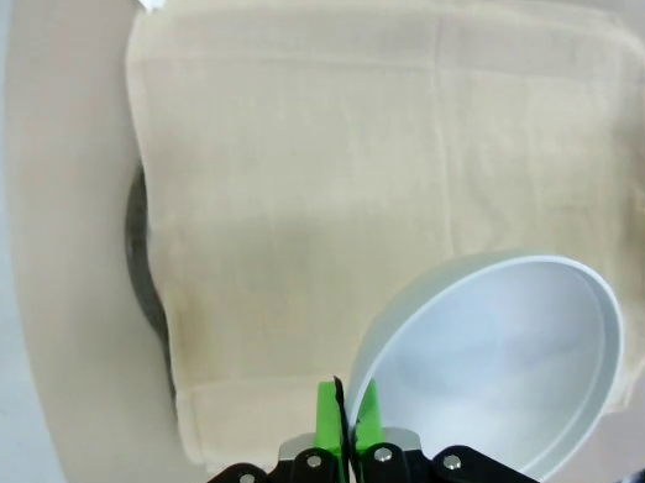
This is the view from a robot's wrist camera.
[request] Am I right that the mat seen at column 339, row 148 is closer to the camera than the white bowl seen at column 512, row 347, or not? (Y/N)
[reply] N
